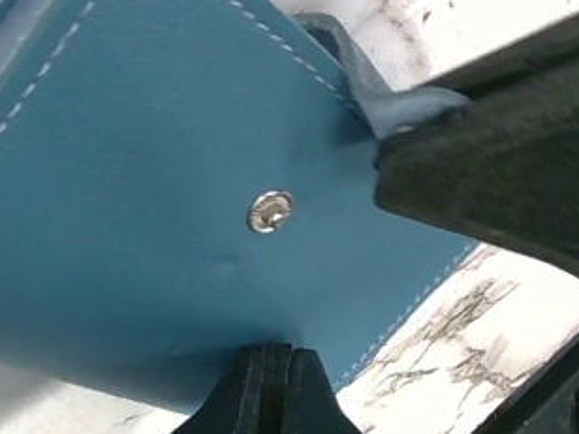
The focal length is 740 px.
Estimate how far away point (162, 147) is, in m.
0.104
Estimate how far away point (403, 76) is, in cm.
18.4
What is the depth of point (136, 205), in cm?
10.8
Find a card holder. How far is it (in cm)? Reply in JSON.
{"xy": [115, 188], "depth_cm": 10.4}
